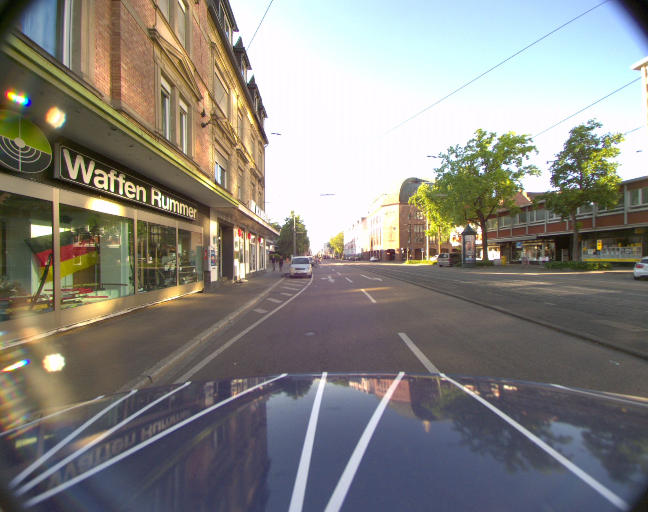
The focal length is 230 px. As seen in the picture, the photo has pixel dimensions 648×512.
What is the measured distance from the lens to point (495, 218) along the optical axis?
3515cm

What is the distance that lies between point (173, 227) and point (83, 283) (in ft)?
8.75

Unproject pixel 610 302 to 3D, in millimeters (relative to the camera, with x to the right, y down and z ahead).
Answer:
(8699, 1346, 6952)

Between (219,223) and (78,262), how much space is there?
19.9 feet

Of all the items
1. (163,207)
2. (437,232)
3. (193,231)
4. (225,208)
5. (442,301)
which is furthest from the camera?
(437,232)

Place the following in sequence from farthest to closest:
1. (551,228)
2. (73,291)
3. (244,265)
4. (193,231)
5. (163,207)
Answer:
(551,228) → (244,265) → (193,231) → (163,207) → (73,291)

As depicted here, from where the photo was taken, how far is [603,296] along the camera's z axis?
8.05 meters

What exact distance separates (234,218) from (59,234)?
707cm

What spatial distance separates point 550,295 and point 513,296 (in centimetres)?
129

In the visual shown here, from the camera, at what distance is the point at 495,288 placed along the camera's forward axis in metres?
10.1

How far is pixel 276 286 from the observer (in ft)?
40.9

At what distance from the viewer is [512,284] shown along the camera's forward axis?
1148 centimetres

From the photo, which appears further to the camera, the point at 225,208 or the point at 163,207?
the point at 225,208

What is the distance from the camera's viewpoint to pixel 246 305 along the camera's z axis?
25.7 ft

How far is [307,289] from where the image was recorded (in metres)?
11.4

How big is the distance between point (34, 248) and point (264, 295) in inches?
251

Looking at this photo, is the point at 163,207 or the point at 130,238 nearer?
the point at 130,238

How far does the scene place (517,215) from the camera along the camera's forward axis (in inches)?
1243

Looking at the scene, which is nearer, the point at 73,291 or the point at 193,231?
the point at 73,291

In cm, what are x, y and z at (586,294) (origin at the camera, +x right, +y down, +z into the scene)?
(973, 132, 846)

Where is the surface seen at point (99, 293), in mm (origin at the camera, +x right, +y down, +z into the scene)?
(-5536, 856, 5572)

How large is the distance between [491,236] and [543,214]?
792 centimetres

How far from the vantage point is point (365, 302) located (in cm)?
802
